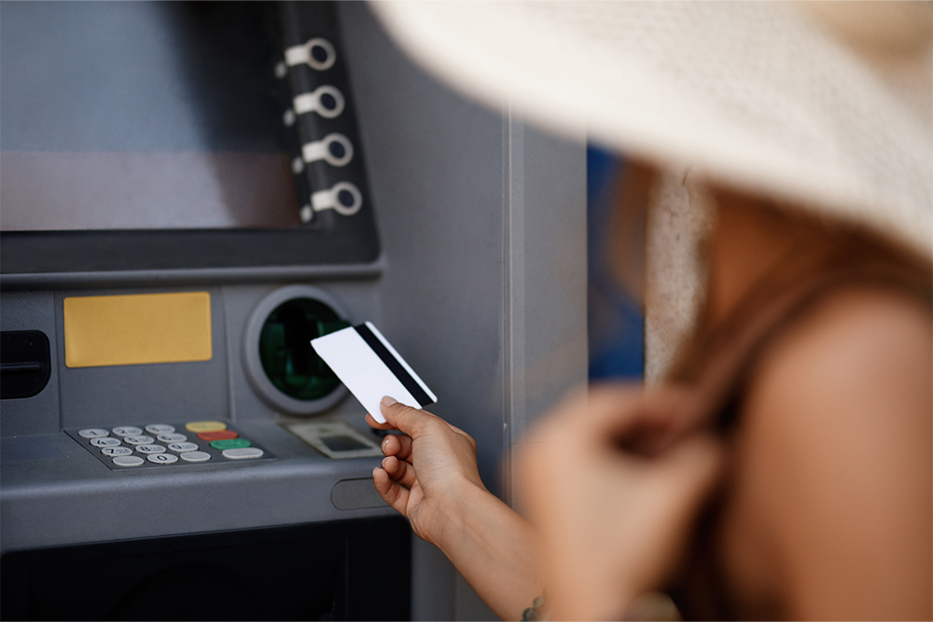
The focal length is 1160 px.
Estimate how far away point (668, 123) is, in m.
0.559
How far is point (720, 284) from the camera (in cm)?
59.7
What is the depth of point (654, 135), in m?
0.566
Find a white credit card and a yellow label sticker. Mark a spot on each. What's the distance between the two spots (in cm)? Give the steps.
White credit card: at (371, 368), depth ≈ 91.9 cm
Yellow label sticker: at (137, 329), depth ≈ 95.7 cm
Difference in the image plane ≈ 19.8 cm
Depth difference = 95.7 − 91.9 = 3.8 cm
Total distance = √(difference in the image plane² + depth difference²) = √(19.8² + 3.8²) = 20.2 cm
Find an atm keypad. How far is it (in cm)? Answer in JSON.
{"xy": [167, 445], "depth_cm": 90.6}
